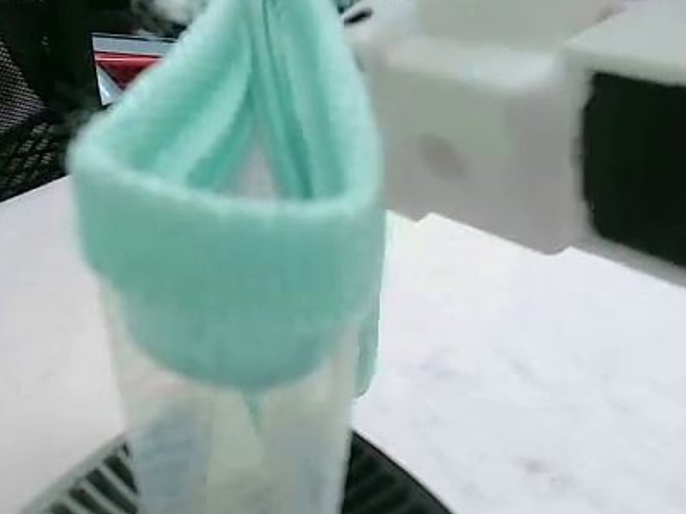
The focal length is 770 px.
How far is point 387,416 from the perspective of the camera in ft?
1.046

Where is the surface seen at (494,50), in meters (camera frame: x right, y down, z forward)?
(0.022, -0.030, 0.117)

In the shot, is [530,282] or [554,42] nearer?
[554,42]

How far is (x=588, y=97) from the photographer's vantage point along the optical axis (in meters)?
0.102

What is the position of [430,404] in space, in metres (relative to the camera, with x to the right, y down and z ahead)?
(0.036, 0.061, 0.324)

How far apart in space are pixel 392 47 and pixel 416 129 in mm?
14

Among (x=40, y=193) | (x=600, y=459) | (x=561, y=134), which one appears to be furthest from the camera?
(x=40, y=193)

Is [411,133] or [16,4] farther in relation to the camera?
[16,4]

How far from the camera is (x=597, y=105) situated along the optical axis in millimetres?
101

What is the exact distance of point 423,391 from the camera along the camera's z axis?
330 millimetres

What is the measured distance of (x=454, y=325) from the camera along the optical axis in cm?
36.0

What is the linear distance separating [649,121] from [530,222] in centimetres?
2.7

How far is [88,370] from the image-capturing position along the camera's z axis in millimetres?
344

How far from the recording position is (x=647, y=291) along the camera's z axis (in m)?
0.377

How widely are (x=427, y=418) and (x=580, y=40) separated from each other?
0.773 feet

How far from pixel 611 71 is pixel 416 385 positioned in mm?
247

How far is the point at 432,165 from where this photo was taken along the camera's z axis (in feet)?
0.428
